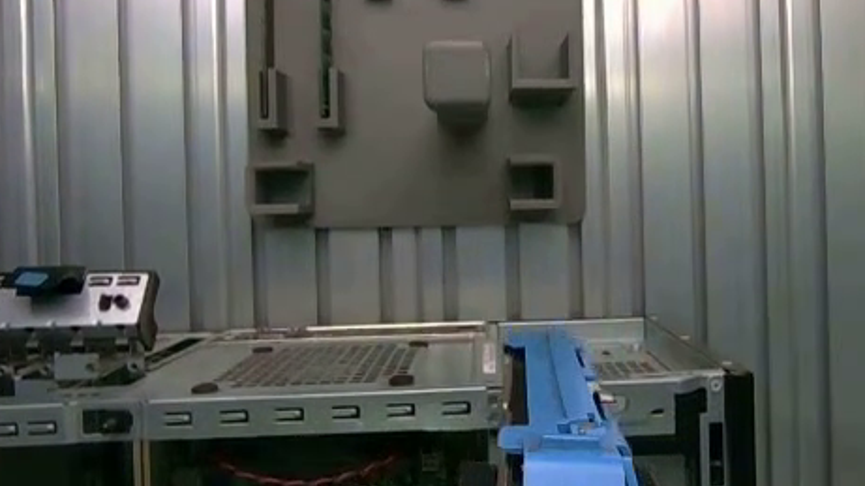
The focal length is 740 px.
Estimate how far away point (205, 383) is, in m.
0.313
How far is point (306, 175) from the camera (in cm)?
44.3
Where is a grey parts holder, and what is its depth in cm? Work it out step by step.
Location: (413, 2)
Endpoints: (249, 51), (581, 48)
Apparent size = sqrt((581 - 249)**2 + (51 - 48)**2) = 332 px
Physical size ~ 20.2 cm
Depth = focal length * physical size / apparent size = 740 * 20.2 / 332 = 45.0 cm
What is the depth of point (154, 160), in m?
0.461
